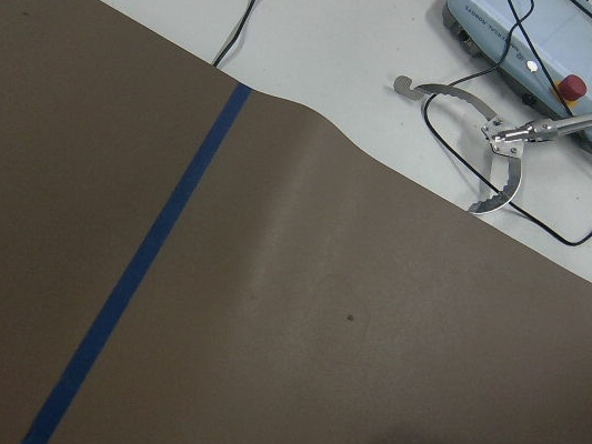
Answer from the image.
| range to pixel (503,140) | 0.56 m |
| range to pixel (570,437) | 0.33 m |
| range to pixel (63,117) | 0.29 m |
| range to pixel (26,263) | 0.25 m |
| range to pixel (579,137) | 0.64 m |
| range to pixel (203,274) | 0.28 m |
